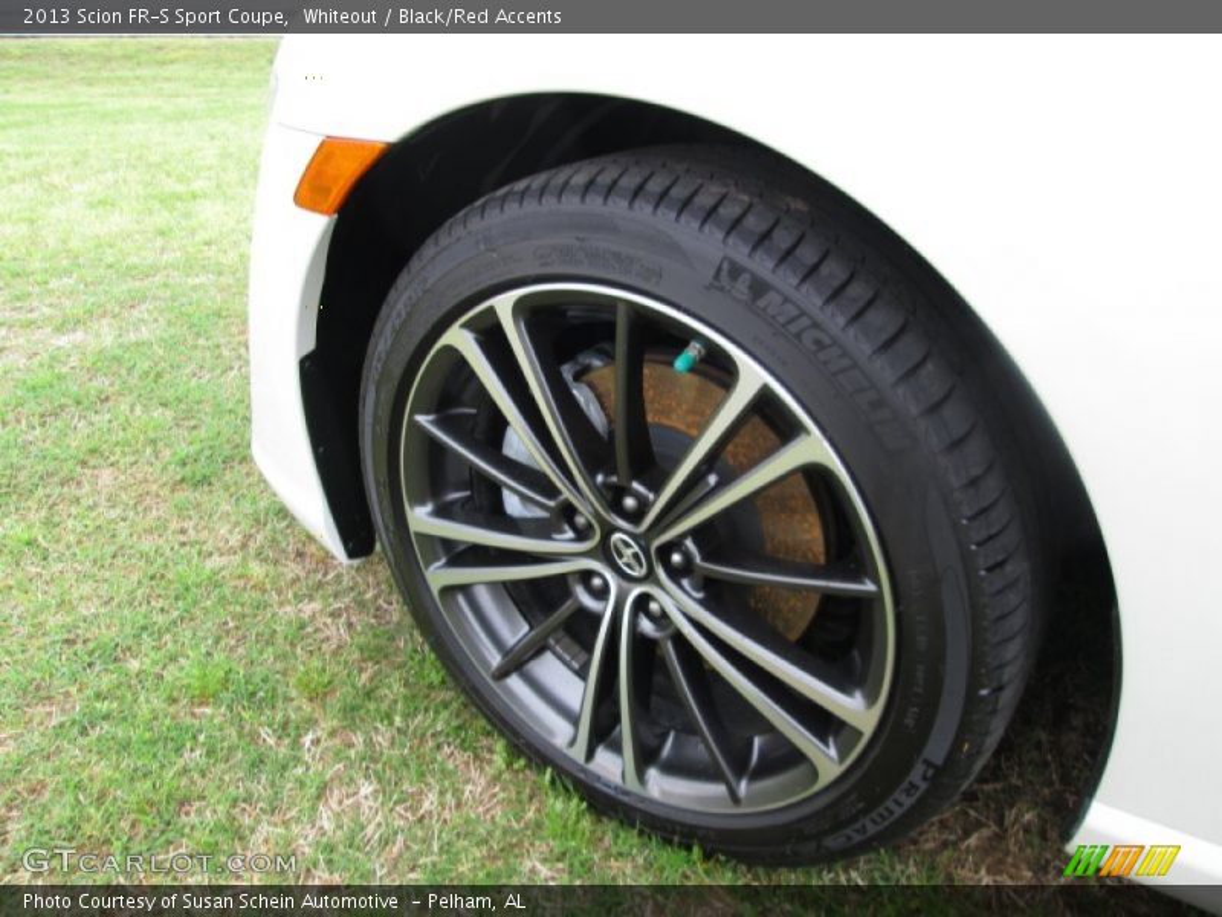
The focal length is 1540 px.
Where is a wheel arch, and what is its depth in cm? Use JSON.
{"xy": [576, 136], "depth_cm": 130.3}
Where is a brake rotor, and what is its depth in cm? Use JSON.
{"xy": [740, 454], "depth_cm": 124.7}
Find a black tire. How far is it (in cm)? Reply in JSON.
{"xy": [856, 399], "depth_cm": 106.4}
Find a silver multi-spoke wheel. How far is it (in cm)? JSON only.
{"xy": [645, 549], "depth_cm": 120.5}
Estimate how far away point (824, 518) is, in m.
1.218
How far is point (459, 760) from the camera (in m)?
1.404
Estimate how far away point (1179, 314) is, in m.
0.947
